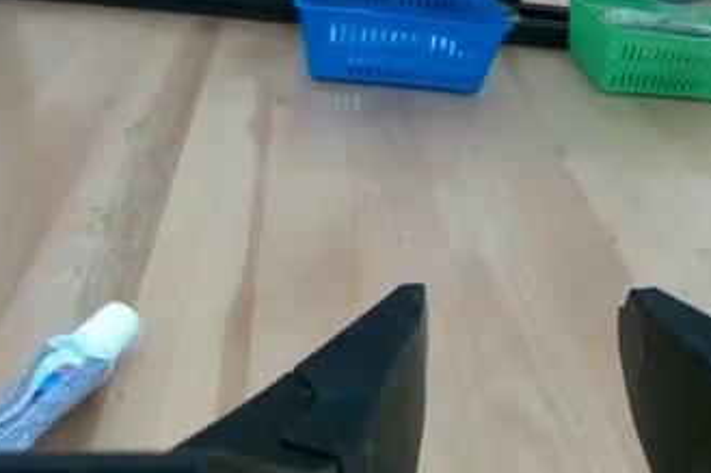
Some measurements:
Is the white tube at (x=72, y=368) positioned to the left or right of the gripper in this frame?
I'm going with left.

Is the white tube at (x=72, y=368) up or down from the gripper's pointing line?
It's down in the gripper's frame.

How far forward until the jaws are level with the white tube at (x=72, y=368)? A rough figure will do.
4 inches ahead.

